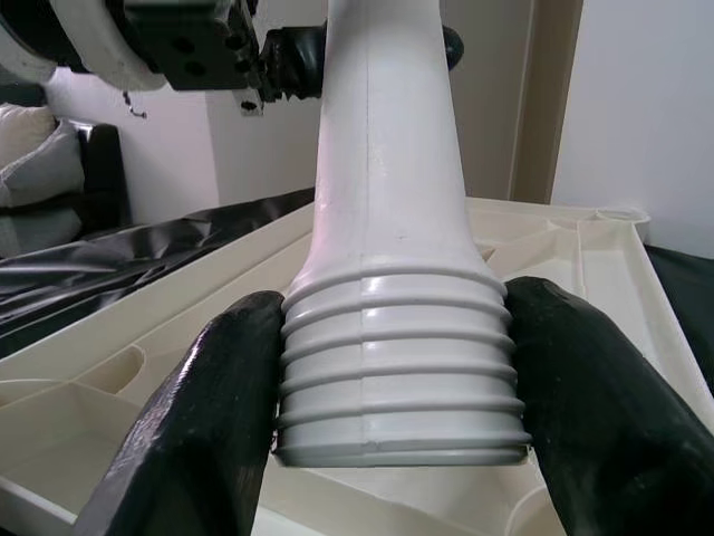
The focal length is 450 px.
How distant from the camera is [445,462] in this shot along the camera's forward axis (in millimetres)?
66

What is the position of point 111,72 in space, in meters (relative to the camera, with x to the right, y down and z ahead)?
(-0.075, -0.058, 0.137)

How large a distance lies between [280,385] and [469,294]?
3.6 cm

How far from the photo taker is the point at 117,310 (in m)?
0.26

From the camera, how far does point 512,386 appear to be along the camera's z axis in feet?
0.25

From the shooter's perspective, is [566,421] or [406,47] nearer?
[566,421]

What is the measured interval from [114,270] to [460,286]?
403 mm

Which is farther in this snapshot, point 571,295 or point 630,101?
point 630,101

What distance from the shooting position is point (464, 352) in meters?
0.07

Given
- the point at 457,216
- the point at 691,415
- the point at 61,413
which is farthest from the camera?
the point at 61,413

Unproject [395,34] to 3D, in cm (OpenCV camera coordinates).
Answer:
(1.0, -5.7, 11.1)

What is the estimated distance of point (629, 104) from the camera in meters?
0.43

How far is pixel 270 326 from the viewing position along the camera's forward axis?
79 mm

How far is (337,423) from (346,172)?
5.1 cm

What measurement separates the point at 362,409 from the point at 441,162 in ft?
0.18

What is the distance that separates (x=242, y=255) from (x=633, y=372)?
1.112 ft

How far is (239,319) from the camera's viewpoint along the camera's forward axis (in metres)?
0.08

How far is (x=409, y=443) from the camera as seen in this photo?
2.54 inches

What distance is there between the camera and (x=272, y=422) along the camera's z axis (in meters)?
0.08

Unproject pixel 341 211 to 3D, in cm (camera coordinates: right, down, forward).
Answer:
(-0.3, -1.0, 9.0)

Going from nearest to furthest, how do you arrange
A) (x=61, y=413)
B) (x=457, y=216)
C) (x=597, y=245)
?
(x=457, y=216)
(x=61, y=413)
(x=597, y=245)

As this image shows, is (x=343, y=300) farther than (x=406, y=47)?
No

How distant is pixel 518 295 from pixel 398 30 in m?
0.07
